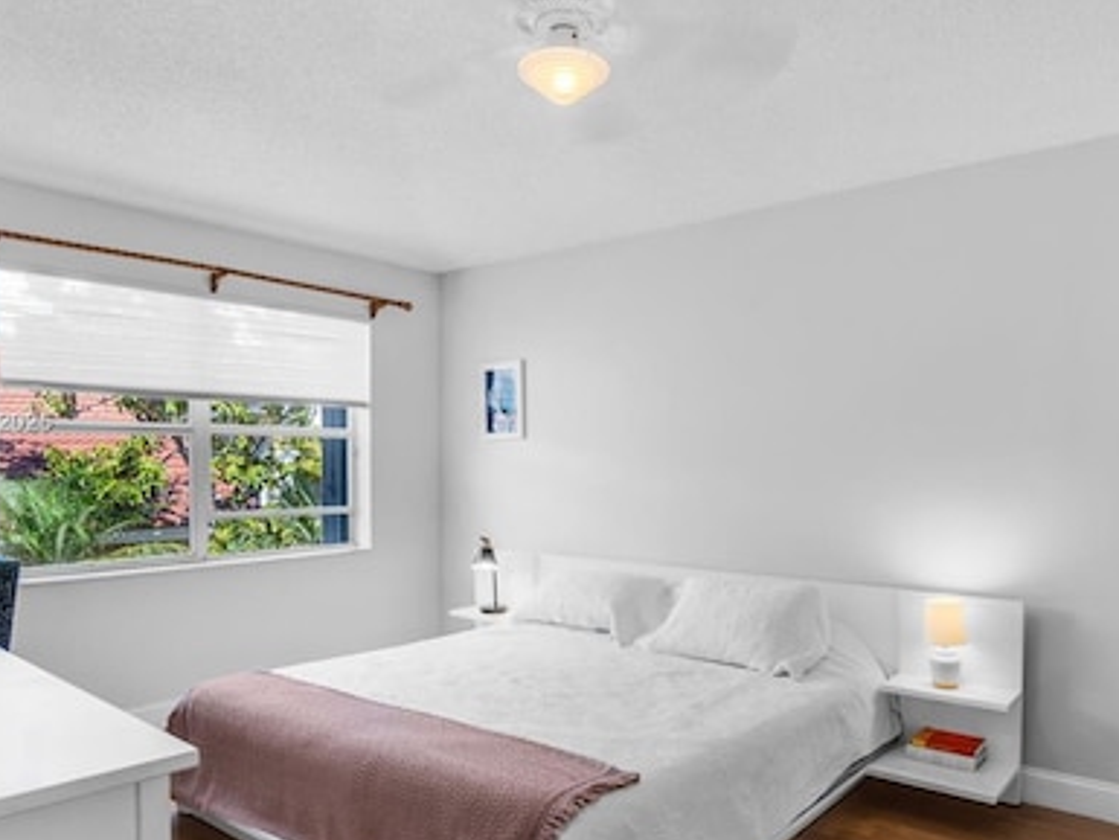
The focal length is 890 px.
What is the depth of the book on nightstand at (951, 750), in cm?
329.3
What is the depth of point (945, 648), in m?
3.314
